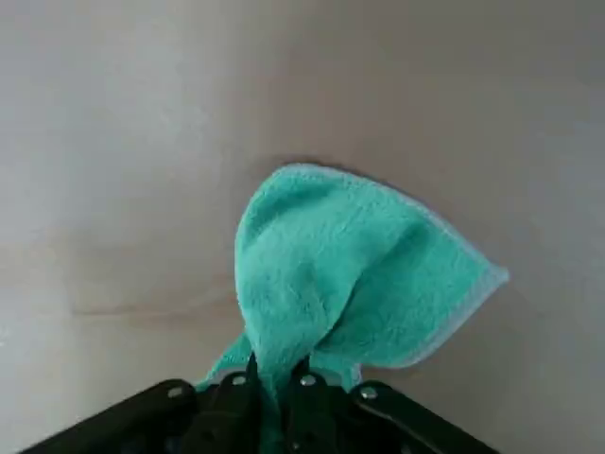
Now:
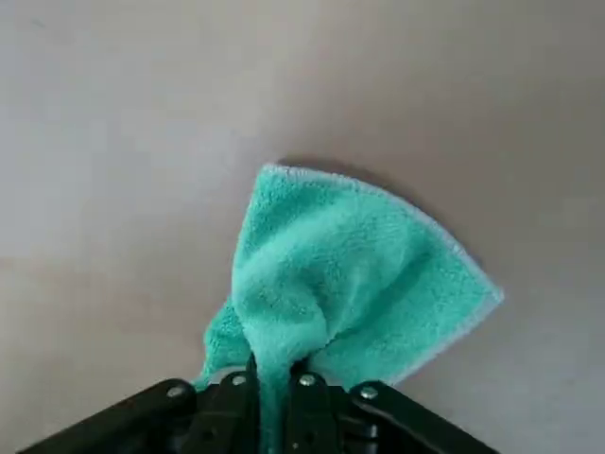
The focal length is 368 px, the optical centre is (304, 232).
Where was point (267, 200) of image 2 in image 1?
moved
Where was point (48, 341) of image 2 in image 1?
[71, 203]
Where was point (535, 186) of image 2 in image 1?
out of view
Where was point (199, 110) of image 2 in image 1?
out of view
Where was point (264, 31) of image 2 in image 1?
out of view
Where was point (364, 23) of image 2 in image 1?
out of view
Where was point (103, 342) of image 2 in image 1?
[120, 173]
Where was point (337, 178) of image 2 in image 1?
moved
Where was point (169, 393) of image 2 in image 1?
on the gripper
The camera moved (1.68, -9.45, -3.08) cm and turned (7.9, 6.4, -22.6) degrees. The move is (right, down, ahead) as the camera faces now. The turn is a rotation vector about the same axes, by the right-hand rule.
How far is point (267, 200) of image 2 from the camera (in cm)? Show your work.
Match in image 1: it moved, so can't triangulate
Depth by eye ≈ 13.1 cm
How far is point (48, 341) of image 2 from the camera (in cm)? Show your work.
Match in image 1: (71, 203)
Lens distortion: small
With the camera's turn undone = (71, 203) rotated by (-7.9, -6.4, 22.6) degrees = (37, 151)
Parallax in y = 151 - 341 = -190 px
Pixels from centre = 151 - 232 = -81 px
Depth = (focal length * move down - pixels from centre * move ahead) / parallax = (368 * (-9.45) - (-81) * (-3.08)) / (-190) = (-3477.6 - 249.48) / (-190) = -3727.08 / (-190) = 19.6 cm
